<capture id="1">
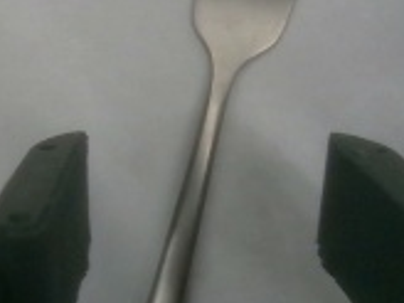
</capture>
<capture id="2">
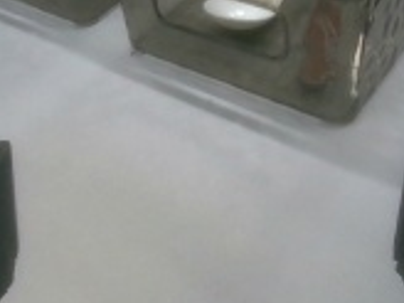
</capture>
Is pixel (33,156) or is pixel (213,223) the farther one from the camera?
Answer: Pixel (33,156)
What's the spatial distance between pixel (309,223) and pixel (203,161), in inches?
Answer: 2.4in
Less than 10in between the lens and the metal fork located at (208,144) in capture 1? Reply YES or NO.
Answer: YES
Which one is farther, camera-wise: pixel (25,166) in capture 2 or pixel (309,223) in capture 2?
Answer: Pixel (25,166) in capture 2
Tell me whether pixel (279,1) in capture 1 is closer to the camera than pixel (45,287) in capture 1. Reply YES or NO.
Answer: NO
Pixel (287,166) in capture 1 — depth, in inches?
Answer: 5.2in
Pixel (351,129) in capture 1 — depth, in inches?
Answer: 5.2in
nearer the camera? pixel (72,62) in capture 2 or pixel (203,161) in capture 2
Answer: Pixel (203,161) in capture 2
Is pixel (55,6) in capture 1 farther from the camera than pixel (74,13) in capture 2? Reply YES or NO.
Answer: NO
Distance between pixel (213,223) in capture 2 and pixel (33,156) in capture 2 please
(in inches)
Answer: 4.3in
